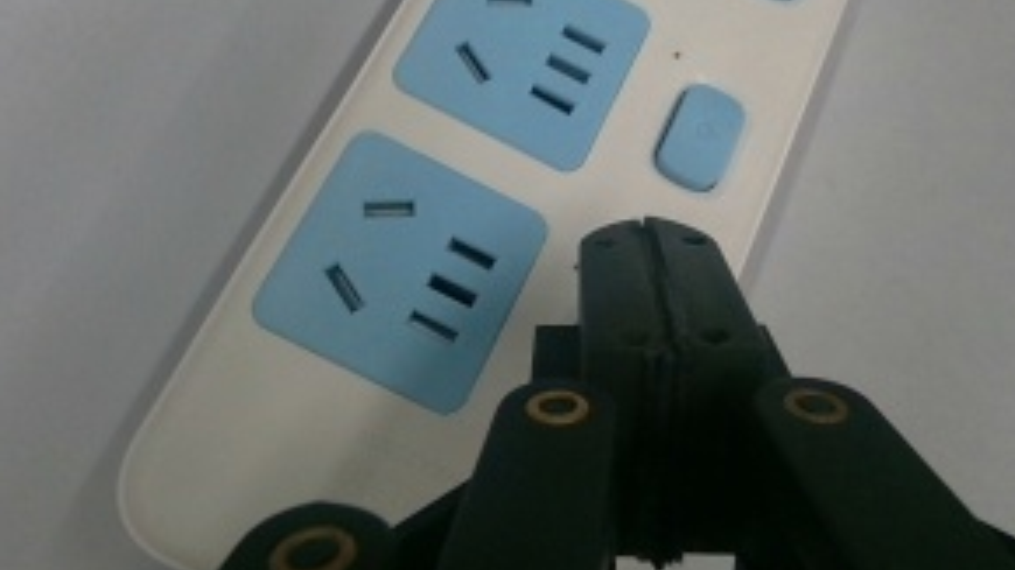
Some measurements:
1. At what distance from the camera does the blue switch button @ x=701, y=134 appear? Answer in a sentence.
Relative to the camera, the blue switch button @ x=701, y=134 sits at a depth of 5.1 inches.
2. What's the grasp width for the blue switch button @ x=701, y=134? Answer in a sentence.
For the blue switch button @ x=701, y=134, the width is 0.4 inches.
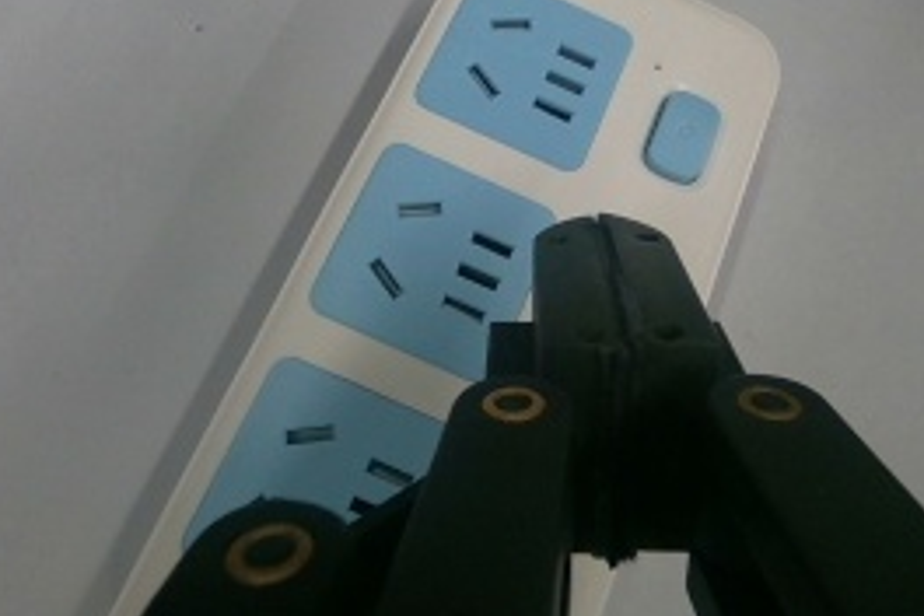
3. At what distance from the camera does the power strip appear? Answer in a sentence.
Relative to the camera, the power strip sits at a depth of 5.8 inches.
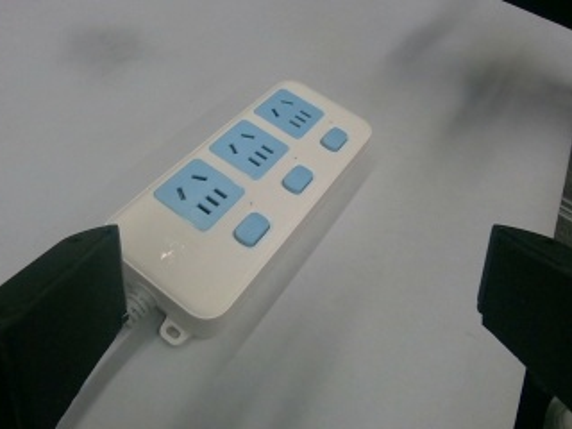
4. At what distance from the camera does the blue switch button @ x=251, y=229 appear? Answer in a sentence.
Relative to the camera, the blue switch button @ x=251, y=229 sits at a depth of 7.4 inches.
